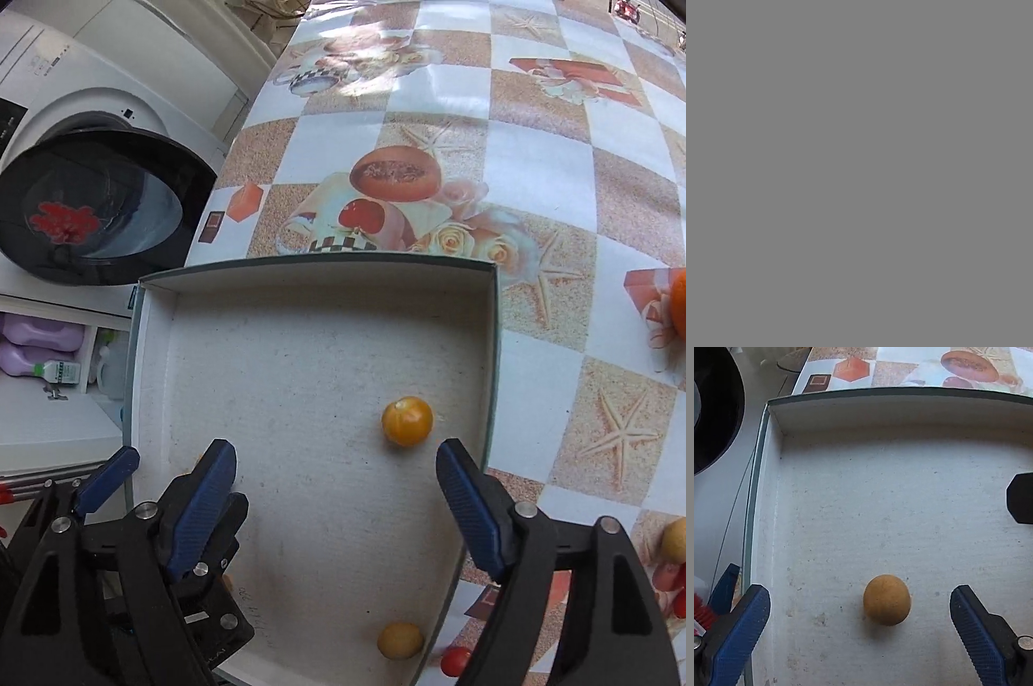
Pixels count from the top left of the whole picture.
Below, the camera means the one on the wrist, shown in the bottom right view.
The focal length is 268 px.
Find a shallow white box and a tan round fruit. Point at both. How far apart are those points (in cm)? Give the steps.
Shallow white box: pixel (900, 415), depth ≈ 16.5 cm
Tan round fruit: pixel (886, 606), depth ≈ 12.2 cm
Offset in the image plane ≈ 10.9 cm
Depth offset = 16.5 − 12.2 = 4.3 cm
Straight-line distance = √(offset in the image plane² + depth offset²) = √(10.9² + 4.3²) = 11.7 cm
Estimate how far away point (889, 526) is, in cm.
15.4
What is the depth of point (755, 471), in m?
0.137
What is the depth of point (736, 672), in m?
0.071
